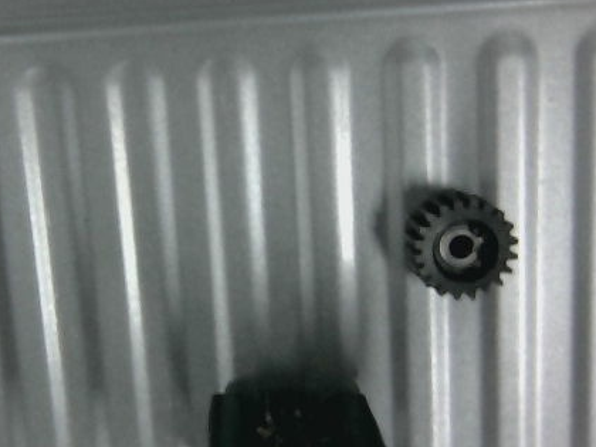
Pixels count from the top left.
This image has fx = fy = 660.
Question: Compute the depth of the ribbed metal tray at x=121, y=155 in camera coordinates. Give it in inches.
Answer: 5.9 in

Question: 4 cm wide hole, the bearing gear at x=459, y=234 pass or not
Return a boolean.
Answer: True

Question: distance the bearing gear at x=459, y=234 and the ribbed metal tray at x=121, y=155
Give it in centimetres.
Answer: 7.6 cm

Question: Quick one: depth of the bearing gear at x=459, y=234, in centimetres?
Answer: 13.7 cm

